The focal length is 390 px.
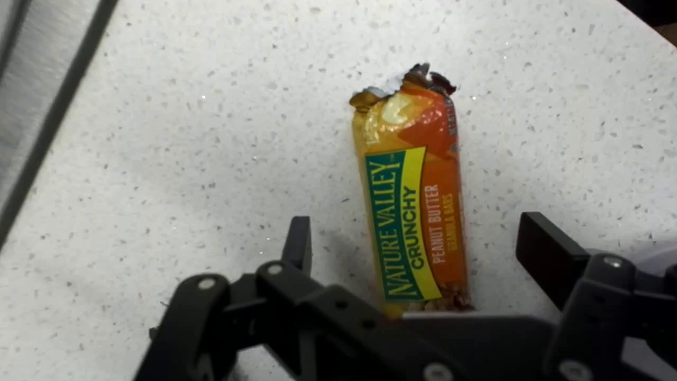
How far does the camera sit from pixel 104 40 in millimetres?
173

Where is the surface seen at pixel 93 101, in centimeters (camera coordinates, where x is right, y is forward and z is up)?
(-11.5, 17.9, 3.9)

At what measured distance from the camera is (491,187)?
18.2 centimetres

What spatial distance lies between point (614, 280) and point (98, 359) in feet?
0.799

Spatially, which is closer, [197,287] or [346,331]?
[346,331]

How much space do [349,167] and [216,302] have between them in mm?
98

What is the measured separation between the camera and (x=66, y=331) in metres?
0.209

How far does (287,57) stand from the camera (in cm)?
17.2

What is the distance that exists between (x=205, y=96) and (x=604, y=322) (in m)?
0.167

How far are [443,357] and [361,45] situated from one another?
5.34 inches

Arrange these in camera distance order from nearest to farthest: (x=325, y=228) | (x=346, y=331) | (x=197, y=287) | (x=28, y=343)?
1. (x=346, y=331)
2. (x=197, y=287)
3. (x=325, y=228)
4. (x=28, y=343)

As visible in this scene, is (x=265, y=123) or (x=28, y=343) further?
(x=28, y=343)

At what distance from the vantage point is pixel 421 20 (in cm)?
16.6

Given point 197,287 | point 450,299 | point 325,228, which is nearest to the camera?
point 197,287

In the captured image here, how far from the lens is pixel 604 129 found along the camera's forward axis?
174 millimetres

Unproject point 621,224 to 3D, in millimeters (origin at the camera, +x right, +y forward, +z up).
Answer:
(133, 184, -18)

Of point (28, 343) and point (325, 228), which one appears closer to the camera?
point (325, 228)

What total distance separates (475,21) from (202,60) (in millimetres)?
120

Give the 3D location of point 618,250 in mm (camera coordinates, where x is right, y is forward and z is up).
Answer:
(134, 187, -31)

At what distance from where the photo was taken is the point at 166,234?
193 millimetres

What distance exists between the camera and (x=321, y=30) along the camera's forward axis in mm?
168

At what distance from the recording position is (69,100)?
7.04 inches

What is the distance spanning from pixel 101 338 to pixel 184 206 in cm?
9.2
